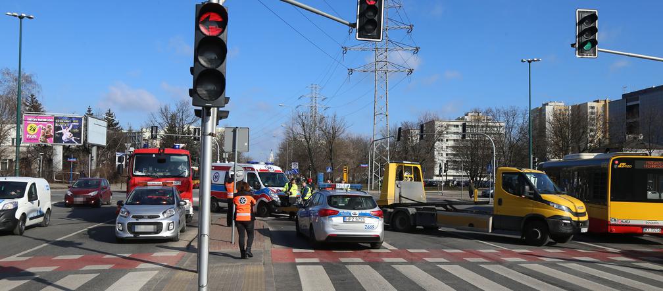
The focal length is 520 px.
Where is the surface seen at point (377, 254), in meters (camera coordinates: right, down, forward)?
(1.09, 2.57, 12.26)

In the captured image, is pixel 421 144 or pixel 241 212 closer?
pixel 241 212

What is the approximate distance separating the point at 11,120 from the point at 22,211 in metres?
45.8

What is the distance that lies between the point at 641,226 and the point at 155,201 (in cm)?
1420

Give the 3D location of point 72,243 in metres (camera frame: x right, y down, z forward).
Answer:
(-6.70, 2.52, 13.41)

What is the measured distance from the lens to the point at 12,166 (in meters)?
63.8

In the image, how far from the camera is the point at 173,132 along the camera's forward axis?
74812 mm

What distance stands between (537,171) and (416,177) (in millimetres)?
6037

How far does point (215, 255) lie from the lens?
11383 millimetres

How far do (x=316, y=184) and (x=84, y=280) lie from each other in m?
49.8

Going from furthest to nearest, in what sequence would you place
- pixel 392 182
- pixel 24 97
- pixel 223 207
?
pixel 24 97 > pixel 223 207 > pixel 392 182

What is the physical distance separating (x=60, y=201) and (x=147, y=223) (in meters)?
23.9

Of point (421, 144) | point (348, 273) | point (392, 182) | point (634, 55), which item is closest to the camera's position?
point (348, 273)

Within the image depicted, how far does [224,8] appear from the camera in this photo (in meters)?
5.86

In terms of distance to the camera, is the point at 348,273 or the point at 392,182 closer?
the point at 348,273

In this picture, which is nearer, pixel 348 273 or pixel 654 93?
pixel 348 273

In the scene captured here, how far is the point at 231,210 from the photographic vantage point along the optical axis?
13789 millimetres

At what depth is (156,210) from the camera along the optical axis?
13594 mm

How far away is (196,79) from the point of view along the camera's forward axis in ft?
19.0

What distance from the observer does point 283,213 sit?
906 inches

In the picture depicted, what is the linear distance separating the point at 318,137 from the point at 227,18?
193 ft

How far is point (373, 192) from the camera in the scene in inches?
2158

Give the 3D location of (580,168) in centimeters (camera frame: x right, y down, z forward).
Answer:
(837, 76, 1745)
